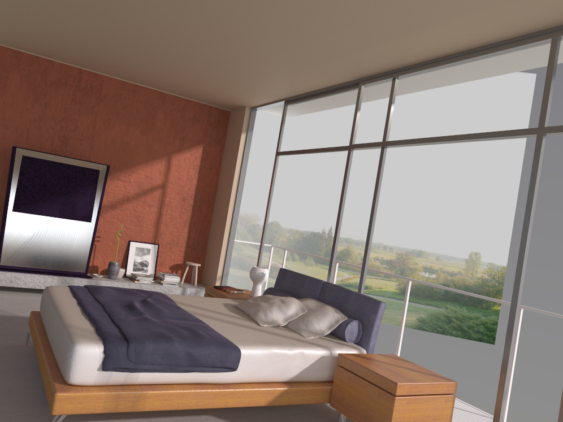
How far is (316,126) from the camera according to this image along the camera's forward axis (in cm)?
2475

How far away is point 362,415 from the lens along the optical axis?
3.36 metres

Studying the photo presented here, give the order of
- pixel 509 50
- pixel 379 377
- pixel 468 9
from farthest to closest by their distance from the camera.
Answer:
pixel 509 50, pixel 468 9, pixel 379 377

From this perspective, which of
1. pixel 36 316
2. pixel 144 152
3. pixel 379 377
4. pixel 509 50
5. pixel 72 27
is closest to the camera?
pixel 379 377

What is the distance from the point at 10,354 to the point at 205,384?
1.94 m

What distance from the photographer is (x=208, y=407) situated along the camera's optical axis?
3222 mm

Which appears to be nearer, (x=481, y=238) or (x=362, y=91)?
(x=362, y=91)

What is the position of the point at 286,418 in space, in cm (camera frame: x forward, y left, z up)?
(376, -4, -156)

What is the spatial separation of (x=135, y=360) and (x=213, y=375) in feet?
1.80

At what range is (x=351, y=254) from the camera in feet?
79.2

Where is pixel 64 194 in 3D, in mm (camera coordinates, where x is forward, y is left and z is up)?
(6704, 2893, 219)

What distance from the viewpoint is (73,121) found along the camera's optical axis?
7.10 metres

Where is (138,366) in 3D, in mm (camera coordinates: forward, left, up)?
(3011, 856, -932)

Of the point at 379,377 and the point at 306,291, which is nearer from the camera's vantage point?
the point at 379,377

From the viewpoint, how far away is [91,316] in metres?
3.43

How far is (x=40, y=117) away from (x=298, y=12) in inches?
175

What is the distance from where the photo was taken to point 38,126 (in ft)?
22.6

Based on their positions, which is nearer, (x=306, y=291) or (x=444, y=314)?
(x=306, y=291)

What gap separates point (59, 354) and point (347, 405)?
1.94 m

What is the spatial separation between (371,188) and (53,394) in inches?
874

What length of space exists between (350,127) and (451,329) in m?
10.6

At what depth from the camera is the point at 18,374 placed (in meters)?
3.74

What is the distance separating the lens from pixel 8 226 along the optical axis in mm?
6373
